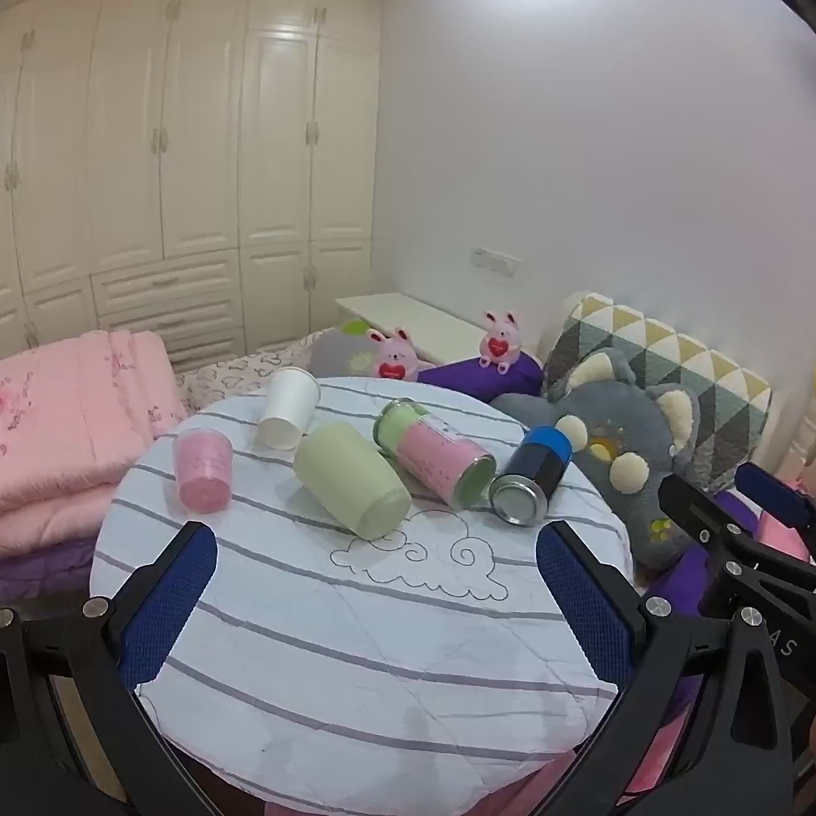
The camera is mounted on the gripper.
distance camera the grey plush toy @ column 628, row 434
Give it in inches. approx. 29.1 in
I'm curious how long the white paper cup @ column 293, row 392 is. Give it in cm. approx. 10.5 cm
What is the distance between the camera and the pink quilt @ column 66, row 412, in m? approx. 0.769 m
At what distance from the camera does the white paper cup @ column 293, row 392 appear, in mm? approx. 459 mm
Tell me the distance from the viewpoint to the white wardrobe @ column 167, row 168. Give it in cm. approx. 136.1 cm
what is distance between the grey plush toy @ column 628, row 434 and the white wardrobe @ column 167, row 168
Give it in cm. approx. 204.9 cm
